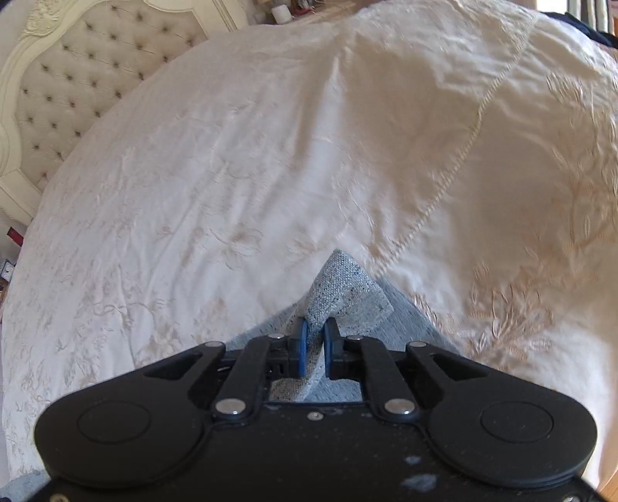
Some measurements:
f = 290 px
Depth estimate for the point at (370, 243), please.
29.0 centimeters

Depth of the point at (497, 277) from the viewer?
21.4 centimeters

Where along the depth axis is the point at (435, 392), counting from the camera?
6.4 centimeters

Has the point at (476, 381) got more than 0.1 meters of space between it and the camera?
nope

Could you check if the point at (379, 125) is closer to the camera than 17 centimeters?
nope

